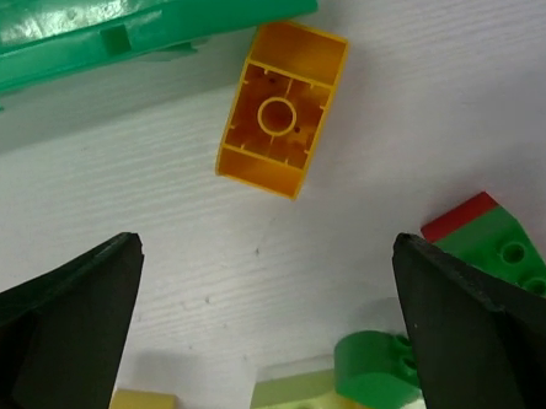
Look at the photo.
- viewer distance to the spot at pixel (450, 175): 8.0 in
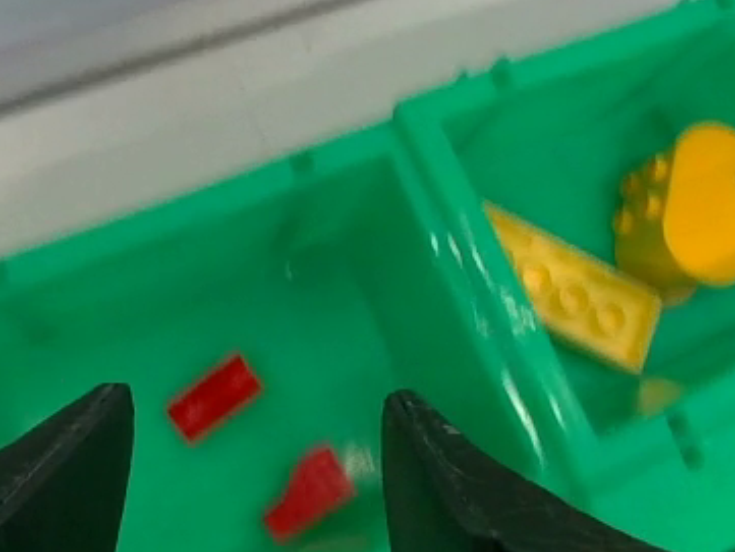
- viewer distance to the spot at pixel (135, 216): 8.3 in
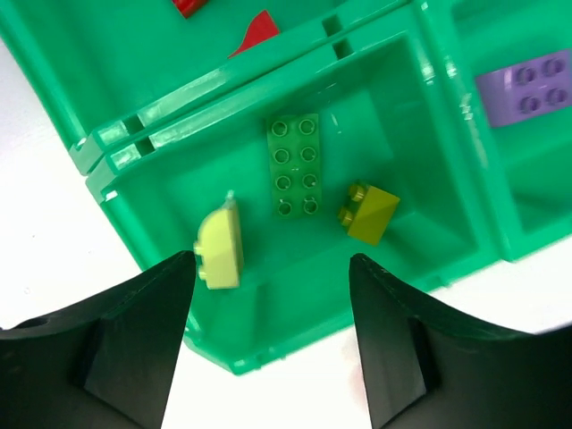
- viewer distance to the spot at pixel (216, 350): 7.3 in
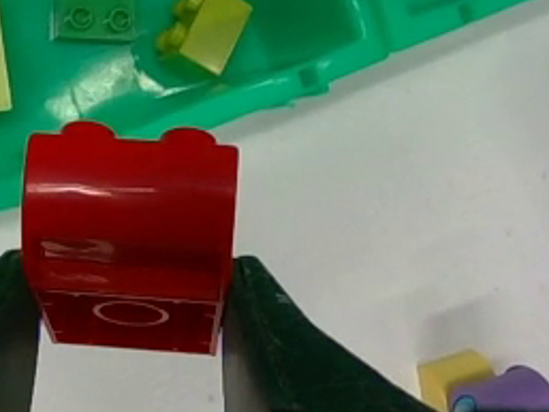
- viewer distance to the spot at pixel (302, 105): 15.0 in
